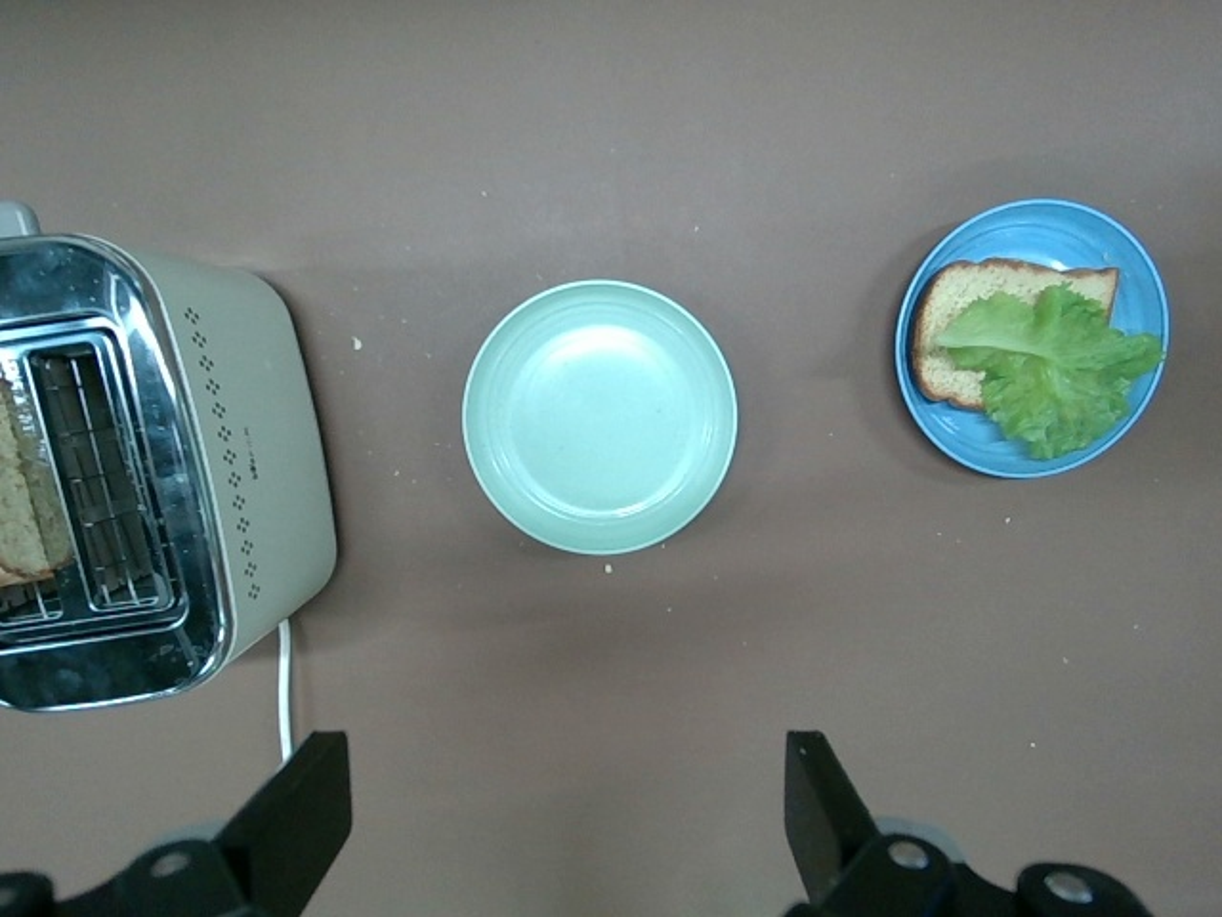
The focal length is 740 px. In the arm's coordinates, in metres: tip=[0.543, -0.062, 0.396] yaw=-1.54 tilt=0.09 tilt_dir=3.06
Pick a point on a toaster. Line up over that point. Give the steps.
Toaster: pixel (155, 371)
Where the gripper would land: (608, 456)
Offset right in the image ≈ -0.225 m
Offset up in the image ≈ 0.077 m
Image right, in the arm's axes = (cos(yaw), sin(yaw)) = (cos(-1.54), sin(-1.54)) = (0.031, -1.000)
Image up, in the arm's axes = (-sin(yaw), cos(yaw)) = (1.000, 0.031)
Move = offset right * image right + offset up * image up = -0.225 * (0.031, -1.000) + 0.077 * (1.000, 0.031) = (0.070, 0.227) m
Target = tip + move = (0.543, -0.062) + (0.070, 0.227) = (0.613, 0.165) m
Length of the move = sqrt(0.070^2 + 0.227^2) = 0.238 m
Already lined up (within 0.02 m)? 0.238 >= 0.02, so no
